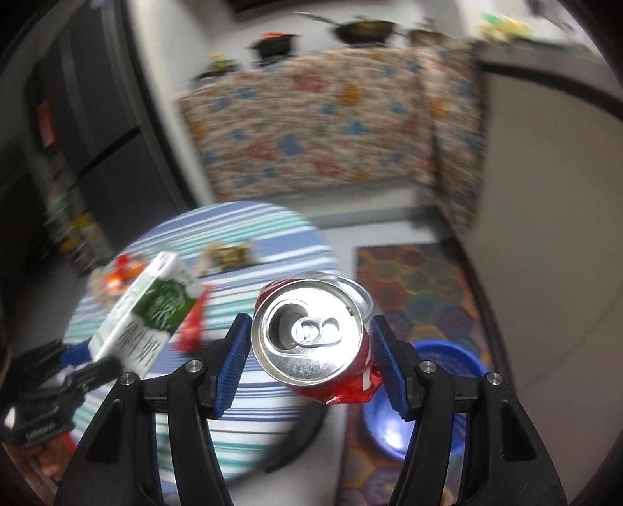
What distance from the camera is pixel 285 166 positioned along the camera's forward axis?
916mm

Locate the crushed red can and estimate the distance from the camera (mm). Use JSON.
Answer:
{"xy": [312, 335], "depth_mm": 111}

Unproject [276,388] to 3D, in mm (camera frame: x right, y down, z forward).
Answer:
(-34, 140, 228)

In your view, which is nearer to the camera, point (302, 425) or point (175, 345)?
point (302, 425)

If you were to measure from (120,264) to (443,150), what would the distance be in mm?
971

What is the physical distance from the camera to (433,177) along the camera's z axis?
80.1cm

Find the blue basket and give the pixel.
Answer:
(388, 428)

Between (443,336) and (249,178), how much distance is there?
953 mm

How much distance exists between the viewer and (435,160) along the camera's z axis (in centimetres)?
75.5

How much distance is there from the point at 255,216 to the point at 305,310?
0.42 meters

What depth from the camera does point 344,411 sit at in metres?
0.56

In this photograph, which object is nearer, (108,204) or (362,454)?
(362,454)

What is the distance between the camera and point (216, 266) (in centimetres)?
39.1

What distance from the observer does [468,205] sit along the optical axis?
636 mm

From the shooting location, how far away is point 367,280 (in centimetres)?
88.9

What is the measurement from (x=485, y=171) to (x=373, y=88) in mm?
473

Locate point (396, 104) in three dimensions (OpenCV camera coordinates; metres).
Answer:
(0.320, -0.562, 0.701)

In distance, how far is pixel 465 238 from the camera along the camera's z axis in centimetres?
74.0

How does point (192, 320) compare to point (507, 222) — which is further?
point (507, 222)
